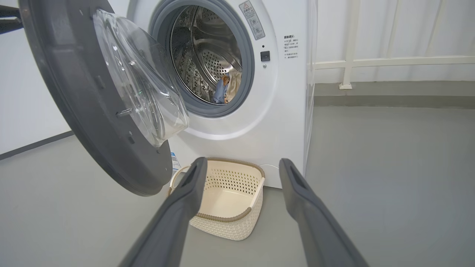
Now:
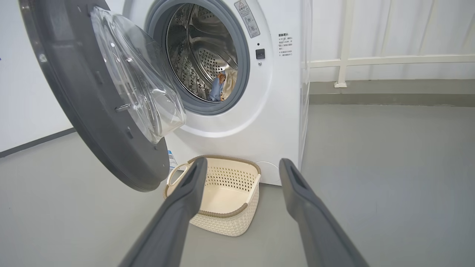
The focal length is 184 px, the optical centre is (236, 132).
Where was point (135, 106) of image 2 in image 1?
[137, 110]
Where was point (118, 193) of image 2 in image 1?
[122, 195]
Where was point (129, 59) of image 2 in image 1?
[132, 62]
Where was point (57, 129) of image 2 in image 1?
[62, 130]
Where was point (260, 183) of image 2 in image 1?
[264, 186]
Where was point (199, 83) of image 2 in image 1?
[202, 85]
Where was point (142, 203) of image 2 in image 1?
[145, 205]
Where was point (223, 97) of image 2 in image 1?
[227, 99]
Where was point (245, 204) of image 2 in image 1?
[248, 208]
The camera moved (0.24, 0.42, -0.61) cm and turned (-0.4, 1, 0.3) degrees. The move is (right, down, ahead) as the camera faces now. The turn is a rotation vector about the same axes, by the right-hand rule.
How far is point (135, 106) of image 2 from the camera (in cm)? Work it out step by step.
Match in image 1: (137, 110)
Lens distortion: small
Without the rotation = (137, 110) rotated by (0.4, -1, -0.3) degrees = (133, 109)
Parallax in y = 109 - 106 = 3 px, too small to triangulate
Estimated depth ~ 30.4 cm
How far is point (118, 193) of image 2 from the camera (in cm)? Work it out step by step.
Match in image 1: (122, 195)
Lens distortion: small
Without the rotation = (122, 195) rotated by (0.4, -1, -0.3) degrees = (118, 195)
Parallax in y = 195 - 193 = 2 px, too small to triangulate
Estimated depth ~ 76.2 cm
